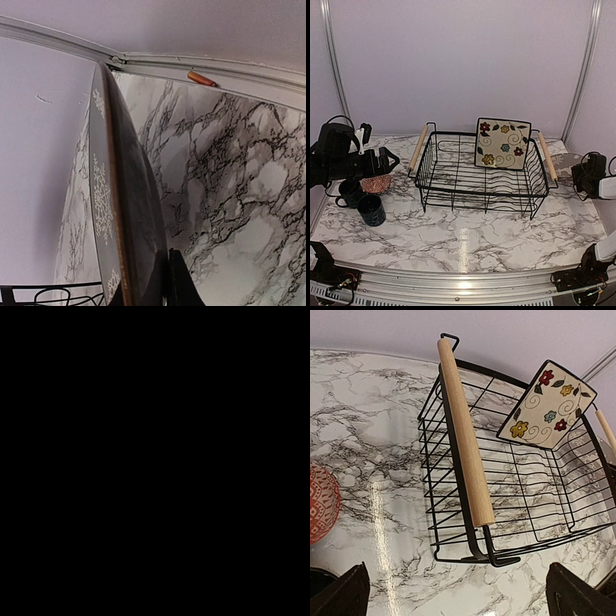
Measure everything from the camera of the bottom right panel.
Work out how far the point at (323, 339) is from the floral plate @ (546, 406). In inches, please.

22

Give the range difference of the point at (537, 331) relative to the point at (323, 339). In inches, please.

6

Which one is less deep in the scene, the point at (328, 495) or the floral plate @ (546, 406)?

point at (328, 495)

What's the 3D distance the point at (537, 331) to the point at (328, 495)? In inches, please.

26

In three-dimensional space, how far apart are the point at (434, 526) and the point at (402, 543)? In inches, please.

2

Estimate the camera's range to the point at (402, 543). In inches, please.

12

How far is the point at (396, 415) from where the picture was taken? In inches, please.

16

the depth at the point at (326, 570)? In inches, please.

9

